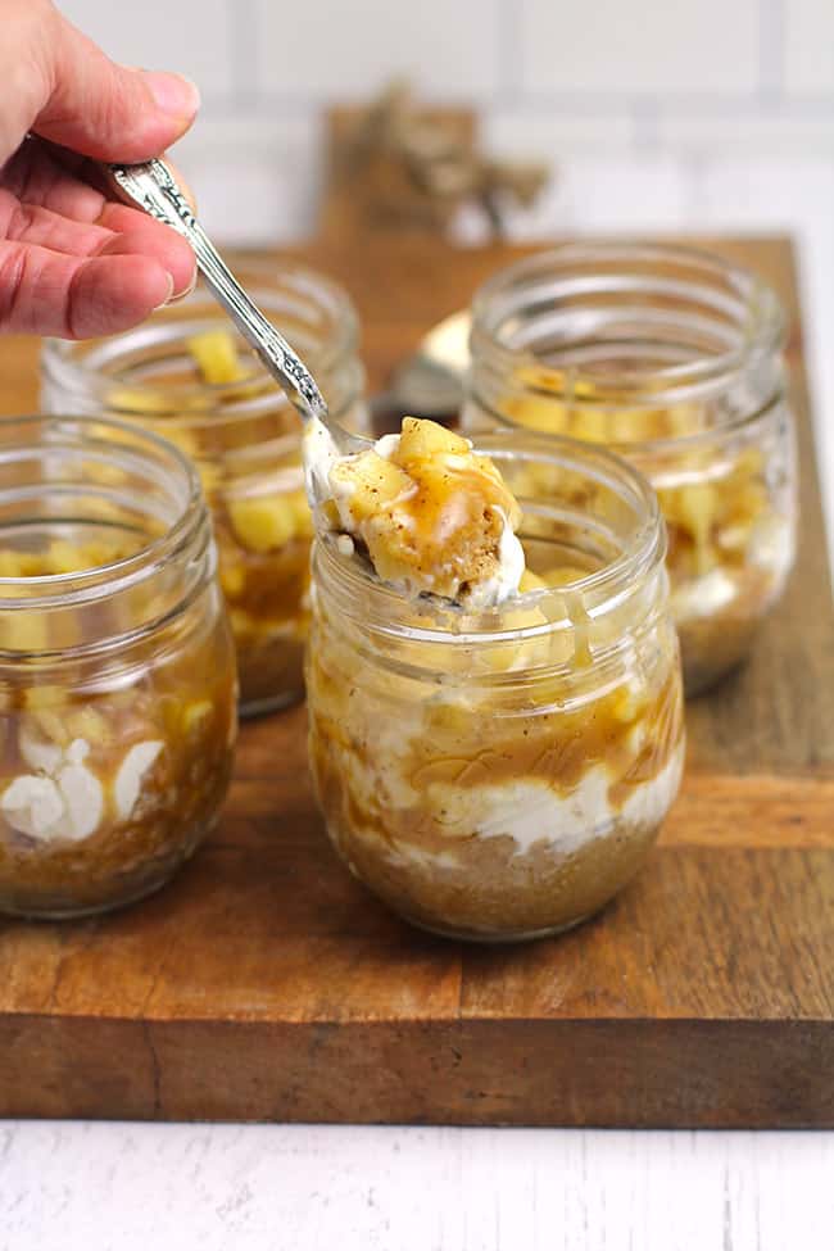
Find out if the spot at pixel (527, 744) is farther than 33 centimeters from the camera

Yes

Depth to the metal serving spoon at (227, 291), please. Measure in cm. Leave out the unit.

56.2

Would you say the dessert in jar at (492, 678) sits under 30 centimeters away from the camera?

No

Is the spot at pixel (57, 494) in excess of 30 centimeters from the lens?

Yes

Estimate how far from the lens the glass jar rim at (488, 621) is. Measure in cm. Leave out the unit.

53.6

